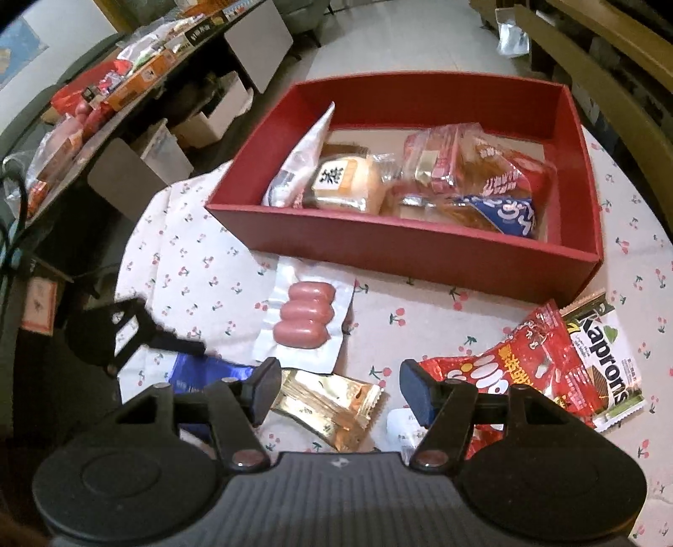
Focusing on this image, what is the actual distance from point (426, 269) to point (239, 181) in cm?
18.3

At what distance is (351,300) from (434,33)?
1.465m

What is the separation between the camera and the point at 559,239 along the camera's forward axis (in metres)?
0.194

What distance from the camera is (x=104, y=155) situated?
39.2 cm

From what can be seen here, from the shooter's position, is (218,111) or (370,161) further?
(218,111)

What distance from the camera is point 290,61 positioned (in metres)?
1.244

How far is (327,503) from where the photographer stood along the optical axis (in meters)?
0.044

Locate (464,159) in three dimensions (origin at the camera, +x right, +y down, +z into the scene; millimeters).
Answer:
(99, -104, 215)

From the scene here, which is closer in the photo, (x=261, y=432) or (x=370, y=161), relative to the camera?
(x=261, y=432)

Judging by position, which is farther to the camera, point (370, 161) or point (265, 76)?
point (265, 76)

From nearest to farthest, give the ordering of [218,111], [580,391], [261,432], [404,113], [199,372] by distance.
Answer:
[580,391] → [261,432] → [199,372] → [404,113] → [218,111]

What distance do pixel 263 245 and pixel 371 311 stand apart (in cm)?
11.6

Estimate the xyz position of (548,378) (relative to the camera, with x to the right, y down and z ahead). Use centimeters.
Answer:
(12.0, 4.9, 14.4)

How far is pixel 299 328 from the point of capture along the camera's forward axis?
22.4 cm

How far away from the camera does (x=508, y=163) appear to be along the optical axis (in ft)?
0.667

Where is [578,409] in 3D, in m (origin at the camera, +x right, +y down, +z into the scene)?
(0.138, 0.067, 0.130)

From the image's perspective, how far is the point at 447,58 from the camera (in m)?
0.858

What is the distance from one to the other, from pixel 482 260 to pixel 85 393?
0.849 ft

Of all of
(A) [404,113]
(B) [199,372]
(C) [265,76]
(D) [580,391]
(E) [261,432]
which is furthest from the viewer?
(C) [265,76]

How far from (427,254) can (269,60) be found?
46.94 inches

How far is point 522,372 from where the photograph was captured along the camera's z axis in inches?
6.18

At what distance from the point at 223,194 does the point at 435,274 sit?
0.188 metres

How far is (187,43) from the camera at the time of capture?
1.794 ft
